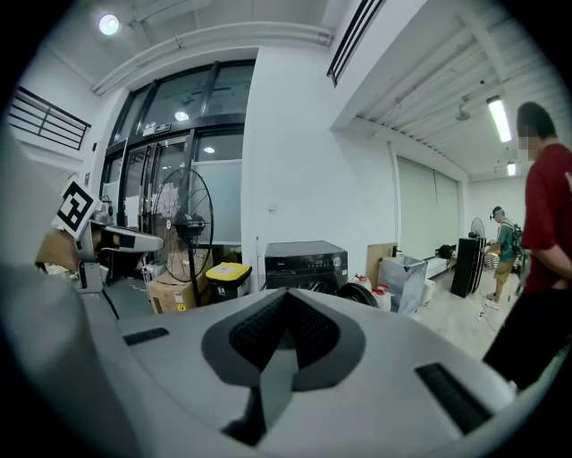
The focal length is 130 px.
Would you say pixel <256, 198> is behind pixel <400, 221>, depth-wise, from the camera's view? Answer yes or no.
=> no
How far is pixel <400, 221> to pixel <203, 169>? Reply in plain English.
=> The distance is about 3.28 metres.
From this vantage point, how far off is pixel <203, 169>? Reply in plain English.
=> Roughly 1.79 metres.
Range to pixel <374, 142>? Reply in plain English.
=> Estimated at 1.80 metres.
Estimate the true distance between pixel <226, 115> and pixel <384, 189>. Reply in plain English.
=> Looks like 2.76 metres.
How far away from the viewer does pixel <200, 111> sit? Reply in plain English.
=> Depth: 1.65 metres.
